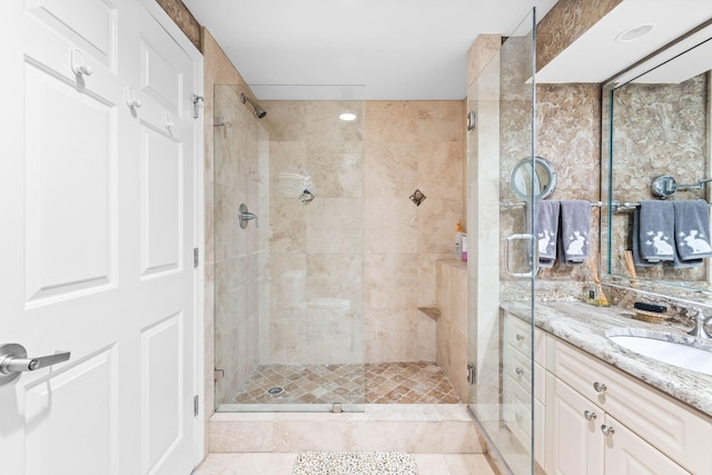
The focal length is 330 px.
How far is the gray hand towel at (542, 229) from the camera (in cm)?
191.8
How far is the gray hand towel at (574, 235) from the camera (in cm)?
192.0
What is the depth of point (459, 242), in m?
2.873
